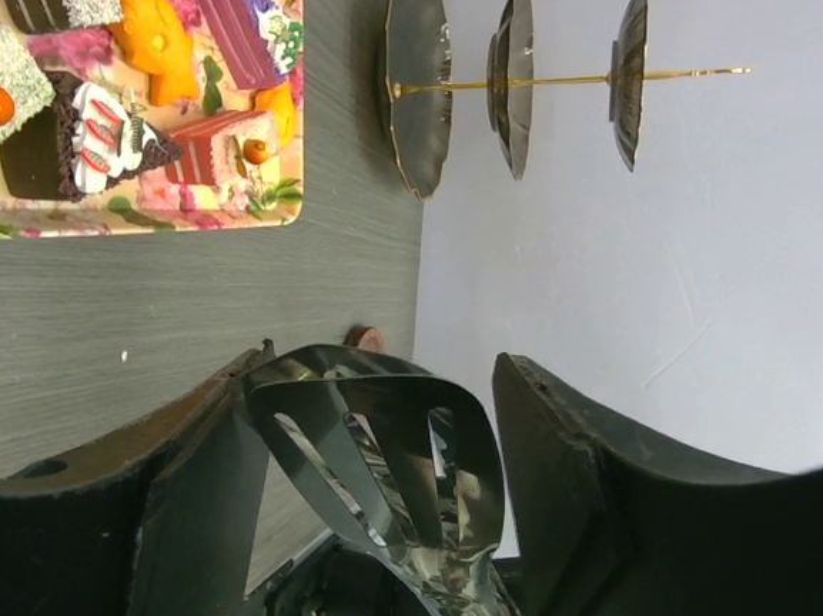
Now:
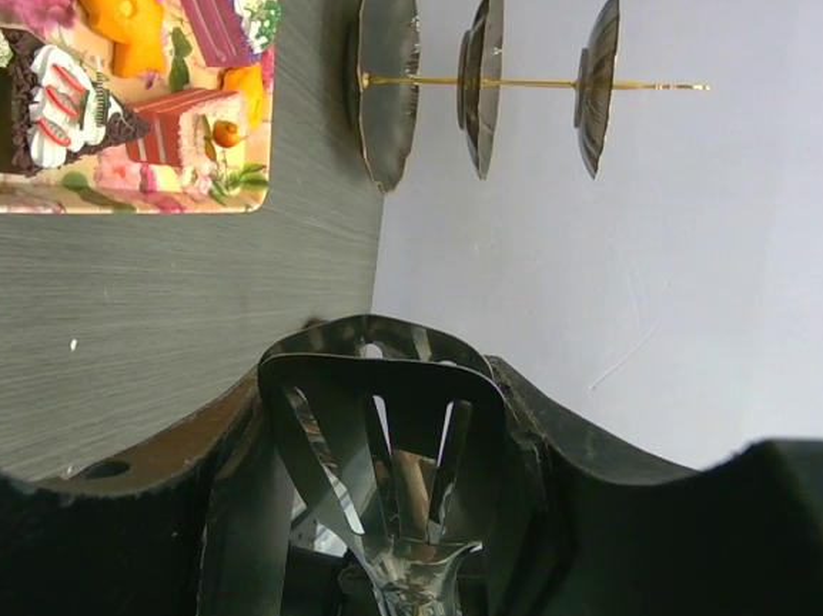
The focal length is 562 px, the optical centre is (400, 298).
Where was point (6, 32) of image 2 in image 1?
[49, 74]
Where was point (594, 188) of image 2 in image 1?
[637, 182]
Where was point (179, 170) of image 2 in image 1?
[215, 188]
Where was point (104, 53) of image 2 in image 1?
[141, 85]
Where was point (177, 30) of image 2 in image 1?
[208, 58]
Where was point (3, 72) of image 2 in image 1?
[48, 110]
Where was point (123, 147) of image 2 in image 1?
[161, 170]
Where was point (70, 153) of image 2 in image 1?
[110, 178]
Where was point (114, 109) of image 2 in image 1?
[149, 135]
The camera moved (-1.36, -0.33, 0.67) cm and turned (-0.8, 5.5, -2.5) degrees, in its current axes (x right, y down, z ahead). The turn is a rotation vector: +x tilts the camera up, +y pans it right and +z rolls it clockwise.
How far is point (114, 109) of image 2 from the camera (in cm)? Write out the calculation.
In image 1: (149, 135)
Lens distortion: small
With the camera's turn undone = (149, 135) rotated by (0.8, -5.5, 2.5) degrees = (88, 106)
Disparity in x = 88 - 114 = -26 px
Pixels from centre = 88 - 400 = -312 px
Depth = (focal length * move right - pixels from centre * move ahead) / disparity = (562 * (-1.36) - (-312) * 0.67) / (-26) = (-764.32 - (-209.04)) / (-26) = -555.28 / (-26) = 21.4 cm
